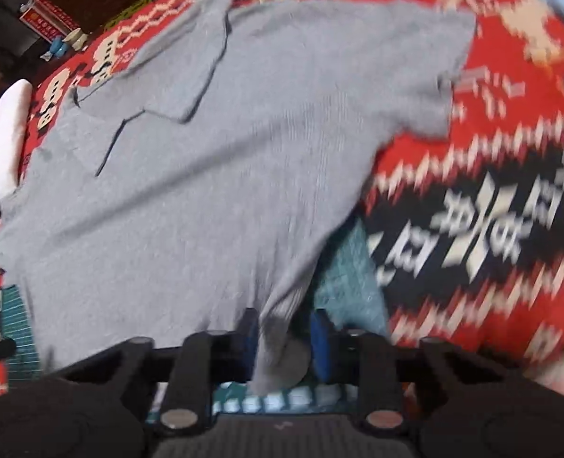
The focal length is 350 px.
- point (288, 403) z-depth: 0.20m
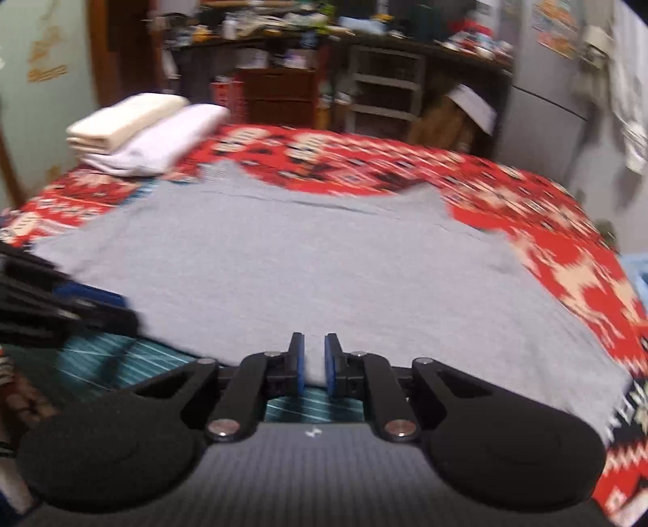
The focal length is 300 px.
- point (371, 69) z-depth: 1.59m
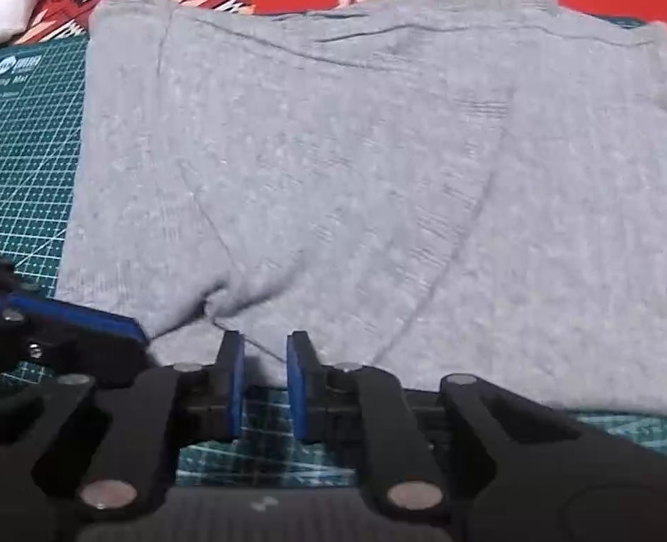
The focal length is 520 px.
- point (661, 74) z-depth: 0.21m
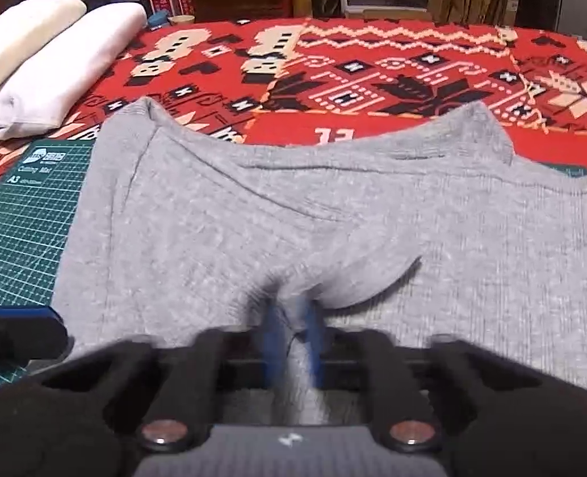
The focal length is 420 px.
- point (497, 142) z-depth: 0.23m
